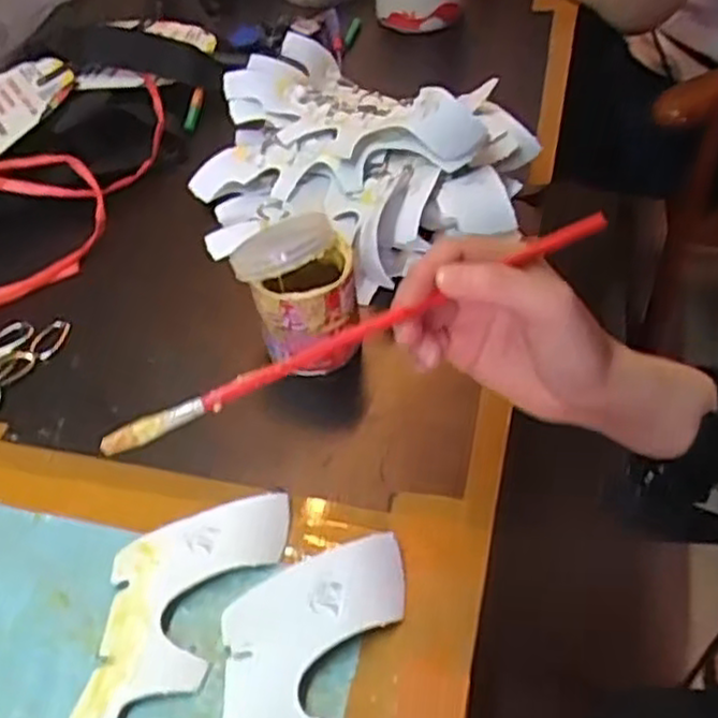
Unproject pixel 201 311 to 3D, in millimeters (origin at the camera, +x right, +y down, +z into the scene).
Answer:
(-116, -35, 576)

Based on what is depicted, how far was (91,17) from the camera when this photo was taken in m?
0.871

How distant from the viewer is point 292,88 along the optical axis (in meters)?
0.668

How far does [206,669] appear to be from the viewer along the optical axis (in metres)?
0.390

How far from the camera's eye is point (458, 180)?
1.832 ft

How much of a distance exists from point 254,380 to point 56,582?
187mm

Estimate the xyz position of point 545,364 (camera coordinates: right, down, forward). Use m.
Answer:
(0.087, 0.002, 0.366)

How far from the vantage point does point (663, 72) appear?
0.956 meters

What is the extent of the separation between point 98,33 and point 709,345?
1.265m

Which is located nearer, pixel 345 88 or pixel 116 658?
pixel 116 658

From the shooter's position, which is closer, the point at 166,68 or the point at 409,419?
the point at 409,419

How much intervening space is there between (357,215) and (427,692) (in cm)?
33.4

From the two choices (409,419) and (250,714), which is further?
(409,419)

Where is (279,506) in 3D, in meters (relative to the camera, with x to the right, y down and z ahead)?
(-0.044, 0.082, 0.440)

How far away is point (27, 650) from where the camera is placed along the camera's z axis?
1.336 ft

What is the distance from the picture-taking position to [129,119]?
696mm

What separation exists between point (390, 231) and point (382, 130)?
0.310 ft

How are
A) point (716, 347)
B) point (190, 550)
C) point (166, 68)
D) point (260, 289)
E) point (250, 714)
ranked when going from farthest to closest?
point (716, 347), point (166, 68), point (260, 289), point (190, 550), point (250, 714)

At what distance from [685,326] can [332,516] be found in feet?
4.209

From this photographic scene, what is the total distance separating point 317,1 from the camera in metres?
0.917

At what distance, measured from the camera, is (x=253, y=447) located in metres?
0.479

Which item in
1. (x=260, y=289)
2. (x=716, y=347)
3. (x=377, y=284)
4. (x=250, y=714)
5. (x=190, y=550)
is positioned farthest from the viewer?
(x=716, y=347)

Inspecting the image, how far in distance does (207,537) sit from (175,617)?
0.043m
